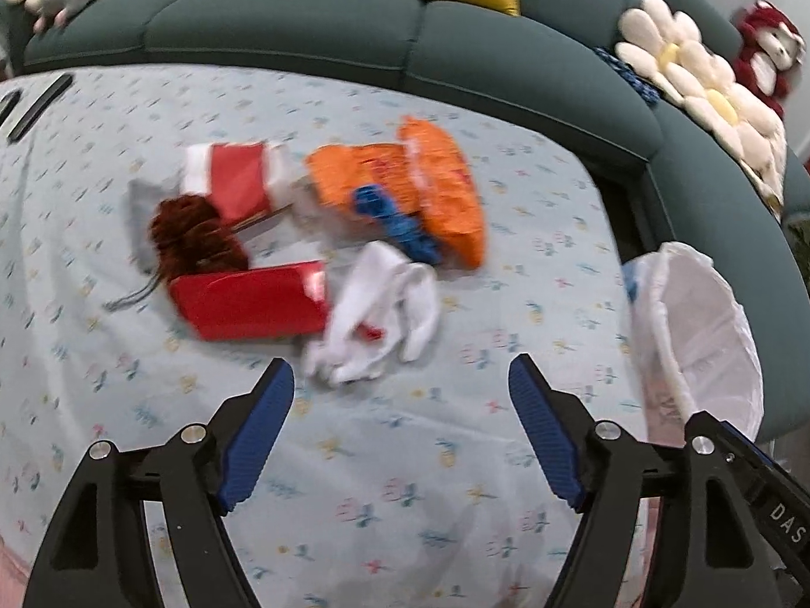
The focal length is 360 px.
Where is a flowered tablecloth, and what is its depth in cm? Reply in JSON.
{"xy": [398, 468], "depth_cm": 19.7}
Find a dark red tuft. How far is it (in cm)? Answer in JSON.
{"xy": [188, 235], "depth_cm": 20.6}
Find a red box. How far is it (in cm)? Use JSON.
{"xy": [252, 299], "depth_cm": 19.6}
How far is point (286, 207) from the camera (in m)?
0.286
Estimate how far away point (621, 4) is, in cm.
88.6
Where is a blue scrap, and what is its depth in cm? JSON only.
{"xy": [398, 224], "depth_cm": 26.1}
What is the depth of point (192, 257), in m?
0.211
